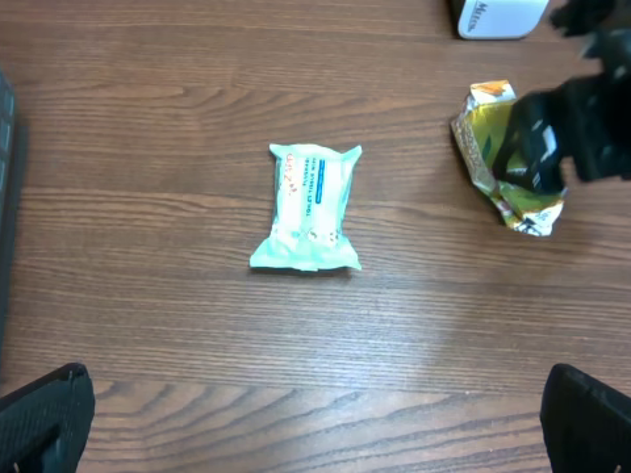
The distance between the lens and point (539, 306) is 35.6 cm.
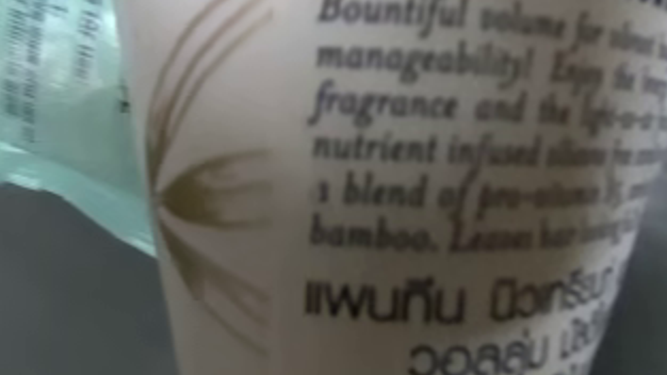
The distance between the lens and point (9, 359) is 11.8 cm.
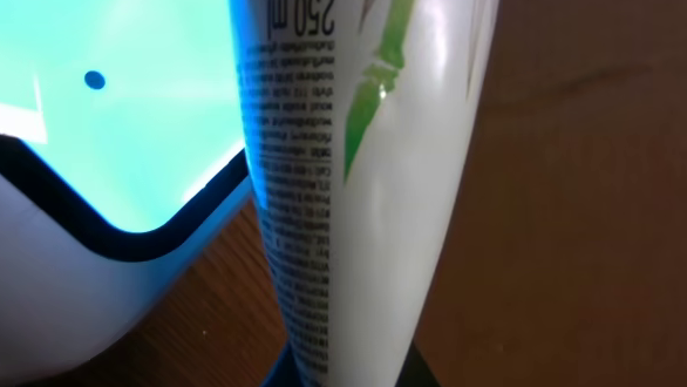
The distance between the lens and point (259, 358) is 20.3 cm.
